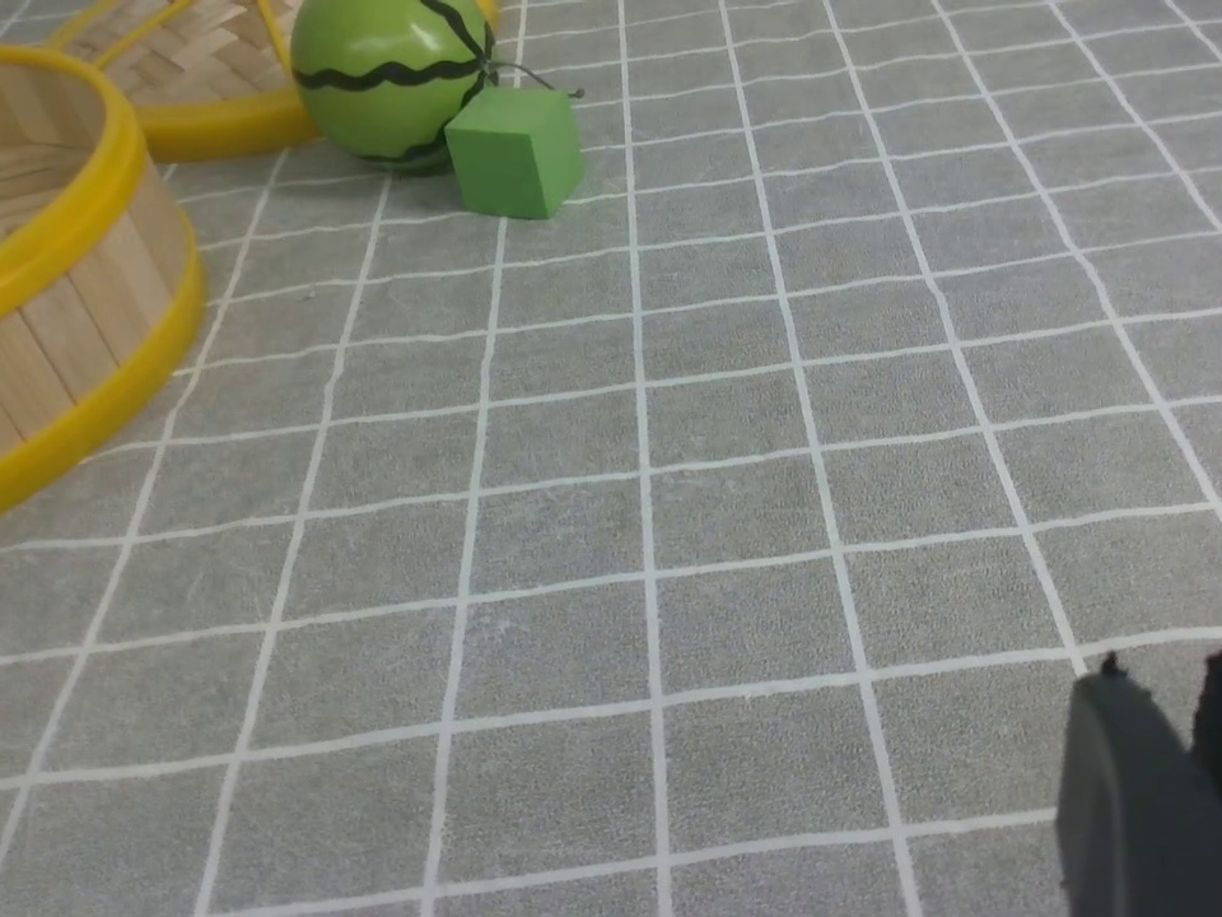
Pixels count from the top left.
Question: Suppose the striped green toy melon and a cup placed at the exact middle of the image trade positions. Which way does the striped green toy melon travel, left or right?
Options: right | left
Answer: right

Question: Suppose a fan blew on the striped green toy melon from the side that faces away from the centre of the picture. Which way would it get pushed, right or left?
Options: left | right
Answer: right

